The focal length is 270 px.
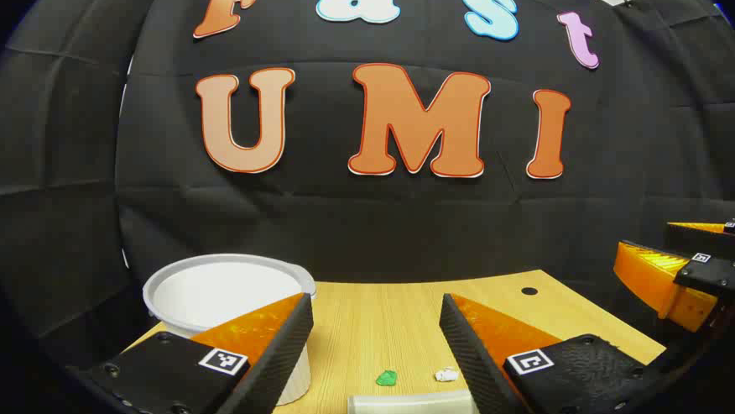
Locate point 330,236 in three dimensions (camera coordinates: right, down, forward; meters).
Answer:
(-0.098, 0.090, 0.702)

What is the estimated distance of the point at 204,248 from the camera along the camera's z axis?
0.686 meters

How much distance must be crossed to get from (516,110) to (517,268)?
1.720 feet

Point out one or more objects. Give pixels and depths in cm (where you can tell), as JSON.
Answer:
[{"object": "tabletop", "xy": [374, 322], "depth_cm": 59.7}, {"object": "green scrap", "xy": [386, 377], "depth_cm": 38.6}, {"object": "white scrap", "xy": [446, 374]}, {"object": "white garbage bin", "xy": [223, 292]}]

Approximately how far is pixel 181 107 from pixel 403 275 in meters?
0.839

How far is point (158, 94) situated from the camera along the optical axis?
0.567 m

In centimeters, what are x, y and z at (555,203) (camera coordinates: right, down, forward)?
(54.6, 0.7, 64.4)

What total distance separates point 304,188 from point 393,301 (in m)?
0.413

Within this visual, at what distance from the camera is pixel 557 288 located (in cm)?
66.5

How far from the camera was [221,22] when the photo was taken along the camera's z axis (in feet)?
1.662

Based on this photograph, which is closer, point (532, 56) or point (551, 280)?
point (532, 56)

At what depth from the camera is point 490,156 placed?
612mm

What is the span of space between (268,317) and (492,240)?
694mm

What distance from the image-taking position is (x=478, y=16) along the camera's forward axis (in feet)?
1.610

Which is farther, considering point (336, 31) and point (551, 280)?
point (551, 280)

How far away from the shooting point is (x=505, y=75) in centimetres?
54.3

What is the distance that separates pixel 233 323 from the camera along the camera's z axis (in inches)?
3.80
